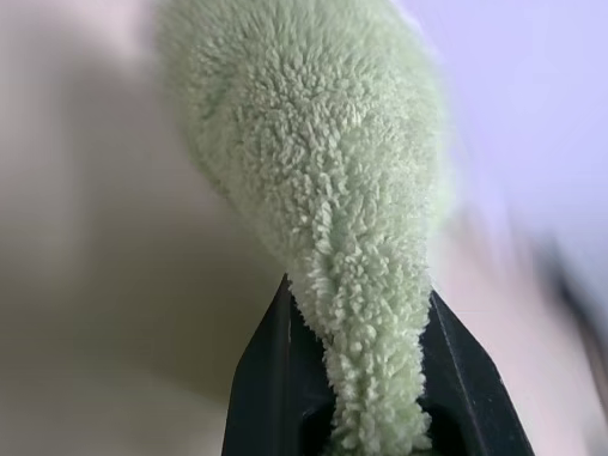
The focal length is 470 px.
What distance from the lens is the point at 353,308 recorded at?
0.061 meters

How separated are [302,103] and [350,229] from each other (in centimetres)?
2.2

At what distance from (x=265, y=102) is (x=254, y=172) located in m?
0.012

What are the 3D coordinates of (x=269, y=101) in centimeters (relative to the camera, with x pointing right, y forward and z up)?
(-0.5, 7.4, 2.0)

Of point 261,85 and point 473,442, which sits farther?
point 261,85

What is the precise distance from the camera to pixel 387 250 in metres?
0.064

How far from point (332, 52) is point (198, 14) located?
28mm

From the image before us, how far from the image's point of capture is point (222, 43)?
0.270ft

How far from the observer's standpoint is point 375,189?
0.218 feet

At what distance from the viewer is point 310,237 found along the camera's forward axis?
65 mm

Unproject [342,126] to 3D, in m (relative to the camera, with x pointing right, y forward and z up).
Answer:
(0.006, 0.070, 0.015)

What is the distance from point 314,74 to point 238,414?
5.1cm

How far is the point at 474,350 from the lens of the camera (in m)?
0.065

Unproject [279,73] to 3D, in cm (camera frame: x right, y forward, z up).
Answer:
(-0.4, 7.5, 2.5)

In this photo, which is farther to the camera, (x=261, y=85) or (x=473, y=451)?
(x=261, y=85)

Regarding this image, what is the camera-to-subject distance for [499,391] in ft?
0.202

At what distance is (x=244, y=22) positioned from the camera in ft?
0.269

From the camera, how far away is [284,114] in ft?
0.236
